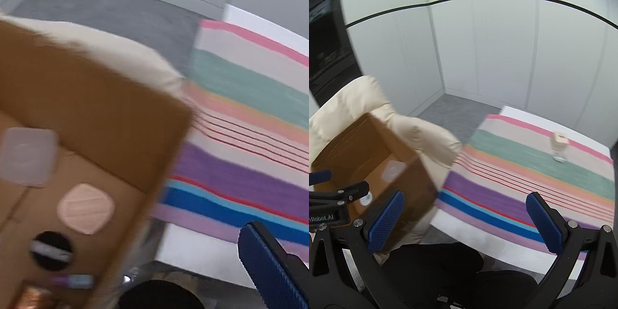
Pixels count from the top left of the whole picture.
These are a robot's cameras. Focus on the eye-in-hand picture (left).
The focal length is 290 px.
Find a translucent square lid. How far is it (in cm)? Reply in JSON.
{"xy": [26, 156], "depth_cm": 38.3}
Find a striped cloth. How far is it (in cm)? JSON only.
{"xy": [298, 152], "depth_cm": 40.1}
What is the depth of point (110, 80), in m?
0.241
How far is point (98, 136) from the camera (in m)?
0.338
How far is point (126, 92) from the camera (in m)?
0.244
